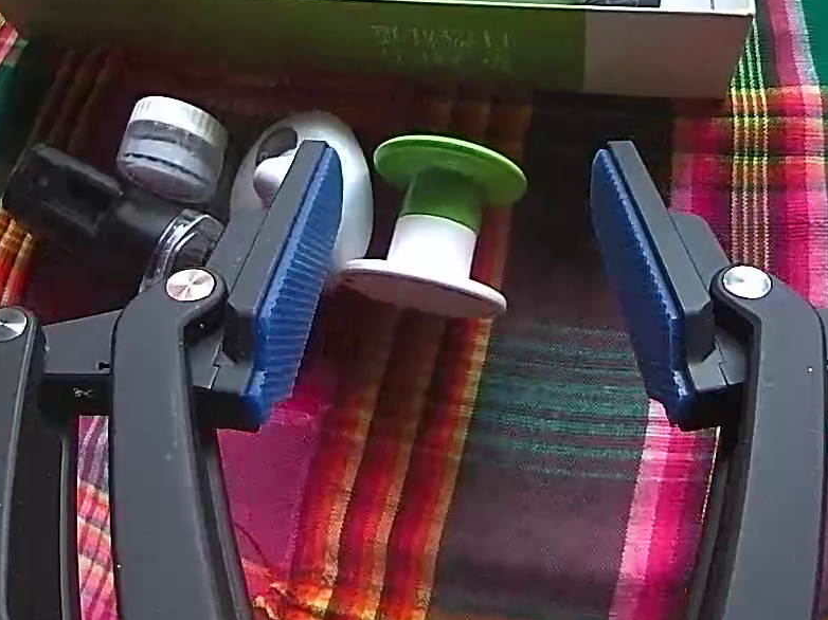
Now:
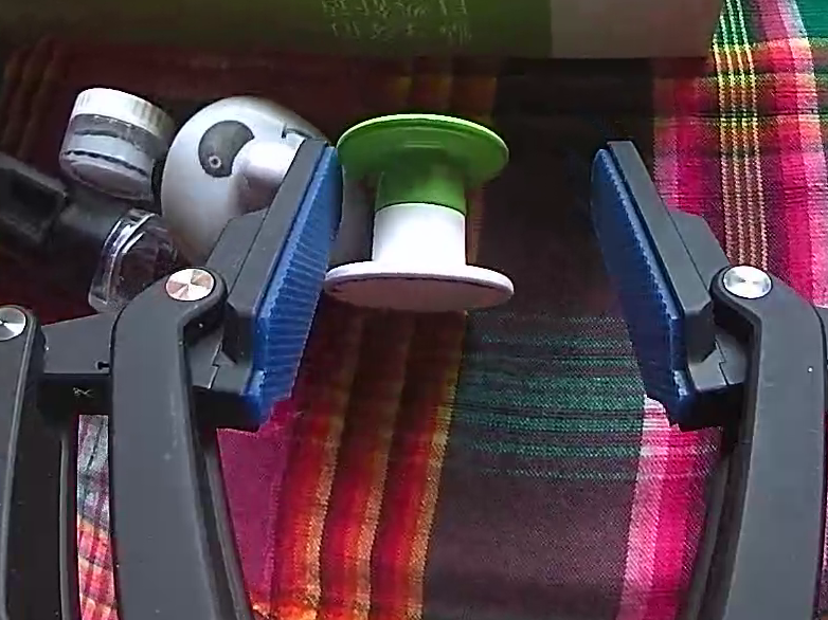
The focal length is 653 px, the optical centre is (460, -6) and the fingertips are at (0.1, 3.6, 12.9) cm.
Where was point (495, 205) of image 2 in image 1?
[519, 228]
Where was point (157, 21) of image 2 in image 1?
[209, 36]
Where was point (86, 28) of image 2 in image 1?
[138, 37]
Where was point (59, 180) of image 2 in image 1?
[115, 179]
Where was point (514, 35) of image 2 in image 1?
[549, 71]
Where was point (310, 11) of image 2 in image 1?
[360, 37]
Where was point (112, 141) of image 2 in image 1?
[171, 146]
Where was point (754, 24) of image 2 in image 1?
[770, 71]
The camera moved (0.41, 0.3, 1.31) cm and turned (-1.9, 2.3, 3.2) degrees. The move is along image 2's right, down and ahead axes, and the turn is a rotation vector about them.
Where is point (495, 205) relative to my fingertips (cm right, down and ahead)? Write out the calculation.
Same point in image 1: (519, 228)
Lens distortion: too large to triangulate
Estimated depth ≈ 13.3 cm
Right of the camera ≈ 0.7 cm
Down from the camera ≈ 4.5 cm
Offset = (right, down, depth) − fingertips = (0.7, 4.5, 13.3) − (0.1, 3.6, 12.9) = (0.6, 0.9, 0.4) cm
Between the fingers? yes
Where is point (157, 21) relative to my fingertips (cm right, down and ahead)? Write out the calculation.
Same point in image 1: (209, 36)
Lens distortion: too large to triangulate
Estimated depth ≈ 15.7 cm
Right of the camera ≈ -7.9 cm
Down from the camera ≈ 0.7 cm
Offset = (right, down, depth) − fingertips = (-7.9, 0.7, 15.7) − (0.1, 3.6, 12.9) = (-8.0, -2.9, 2.8) cm
Between the fingers? no
